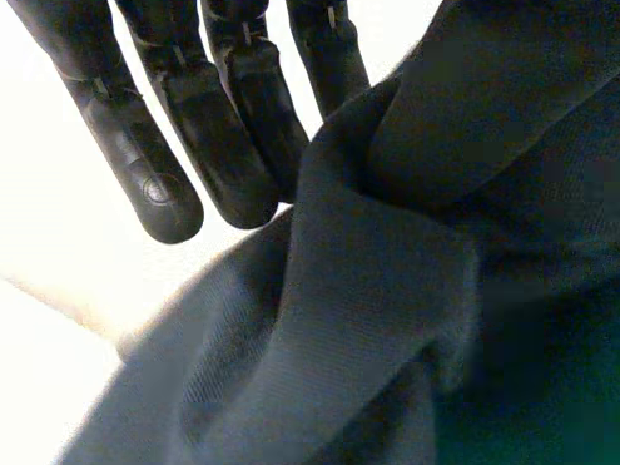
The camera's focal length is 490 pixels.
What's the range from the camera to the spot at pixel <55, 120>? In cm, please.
43.4 cm
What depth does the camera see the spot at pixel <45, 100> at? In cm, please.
43.0 cm
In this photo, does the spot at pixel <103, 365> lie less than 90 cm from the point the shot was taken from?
yes
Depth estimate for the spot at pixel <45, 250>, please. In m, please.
0.443 m
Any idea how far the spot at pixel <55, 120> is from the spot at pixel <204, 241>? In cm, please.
17.1 cm
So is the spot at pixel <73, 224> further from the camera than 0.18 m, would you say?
yes
